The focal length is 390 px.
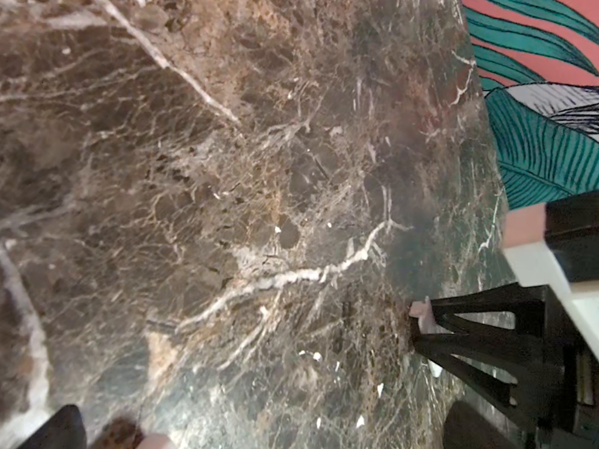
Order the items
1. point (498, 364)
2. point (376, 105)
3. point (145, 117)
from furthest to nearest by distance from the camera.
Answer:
point (376, 105), point (498, 364), point (145, 117)

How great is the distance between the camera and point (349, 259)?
0.800ft

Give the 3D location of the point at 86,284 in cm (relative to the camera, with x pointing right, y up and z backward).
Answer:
(-6.7, -1.7, -11.8)

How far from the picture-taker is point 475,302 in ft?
0.953

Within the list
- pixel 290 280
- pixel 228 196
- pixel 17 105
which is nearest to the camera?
pixel 17 105

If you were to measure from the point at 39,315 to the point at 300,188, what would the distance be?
134mm

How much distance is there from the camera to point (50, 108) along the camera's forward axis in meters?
0.112

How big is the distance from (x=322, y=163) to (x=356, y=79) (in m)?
0.082

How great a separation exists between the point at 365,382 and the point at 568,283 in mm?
116

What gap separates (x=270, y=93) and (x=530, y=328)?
8.81 inches

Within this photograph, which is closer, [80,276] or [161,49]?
[80,276]

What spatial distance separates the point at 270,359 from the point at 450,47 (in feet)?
1.443

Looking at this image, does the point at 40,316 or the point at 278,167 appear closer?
the point at 40,316

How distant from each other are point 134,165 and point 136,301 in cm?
4.4

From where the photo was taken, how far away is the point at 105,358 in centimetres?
12.1

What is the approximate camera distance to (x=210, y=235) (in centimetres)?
15.9

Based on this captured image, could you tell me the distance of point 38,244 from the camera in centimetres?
10.7

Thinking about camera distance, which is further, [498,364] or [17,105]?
[498,364]

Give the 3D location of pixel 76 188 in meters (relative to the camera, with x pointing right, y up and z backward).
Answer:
(-0.070, 0.011, -0.117)

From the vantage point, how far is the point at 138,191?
0.134 metres

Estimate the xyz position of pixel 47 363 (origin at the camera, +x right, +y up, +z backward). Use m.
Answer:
(-0.072, -0.037, -0.107)

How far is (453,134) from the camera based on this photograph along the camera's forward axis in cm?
44.7

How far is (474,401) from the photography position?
0.393 m
